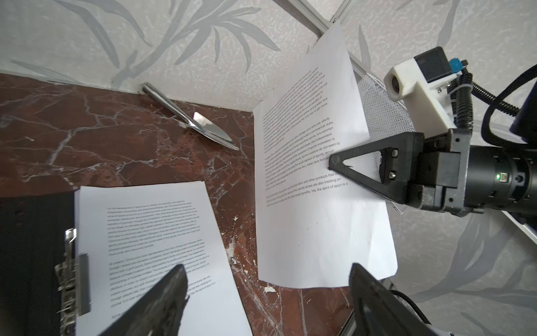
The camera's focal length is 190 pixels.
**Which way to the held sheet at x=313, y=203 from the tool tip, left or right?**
right

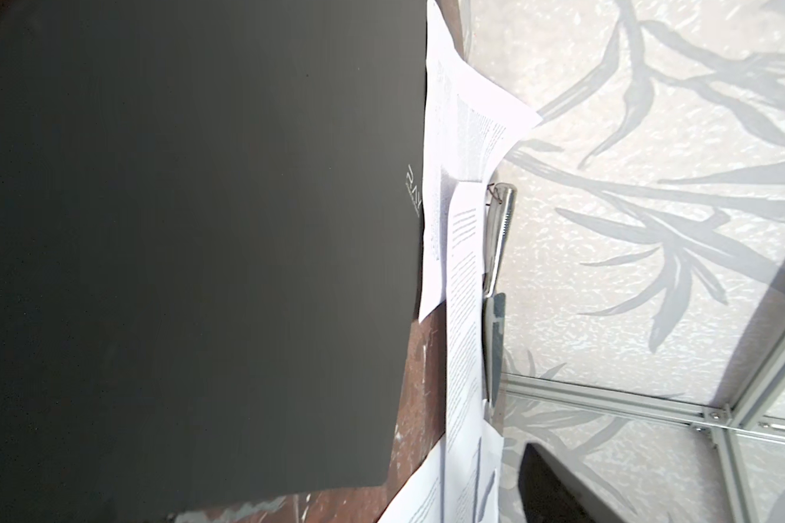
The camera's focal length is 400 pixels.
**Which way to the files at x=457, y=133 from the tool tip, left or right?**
right

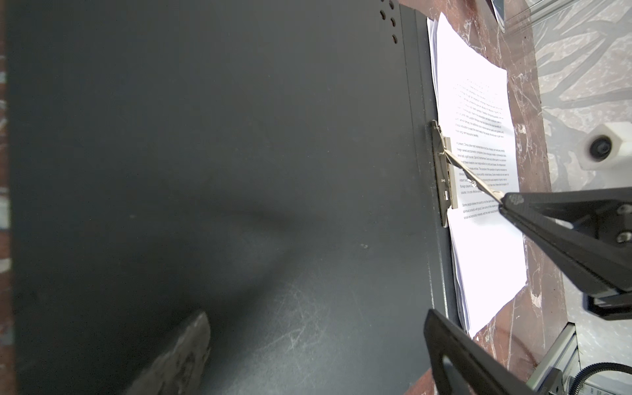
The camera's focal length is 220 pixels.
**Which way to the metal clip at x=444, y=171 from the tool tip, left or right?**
right

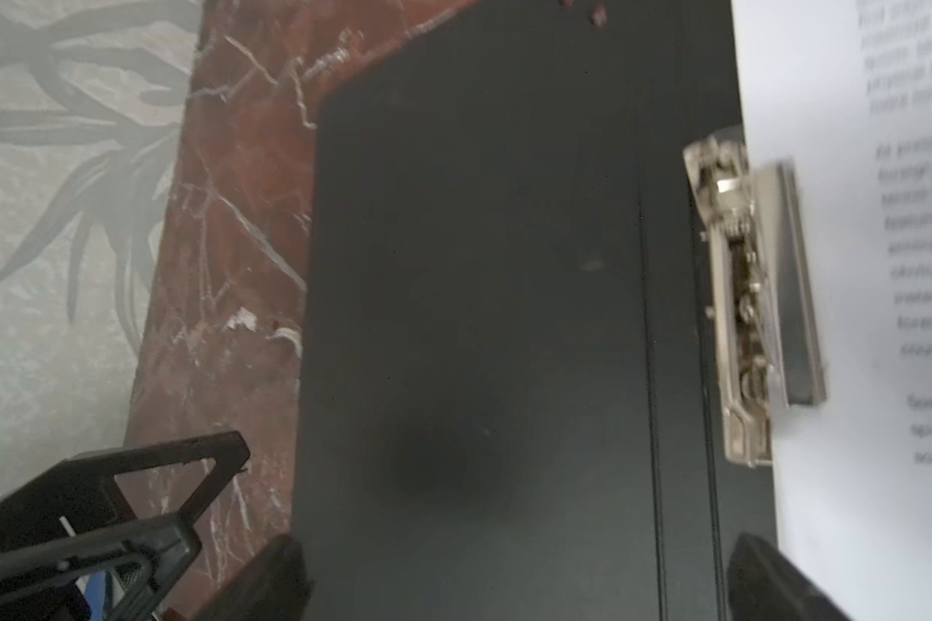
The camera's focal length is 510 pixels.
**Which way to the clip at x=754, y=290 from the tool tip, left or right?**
right

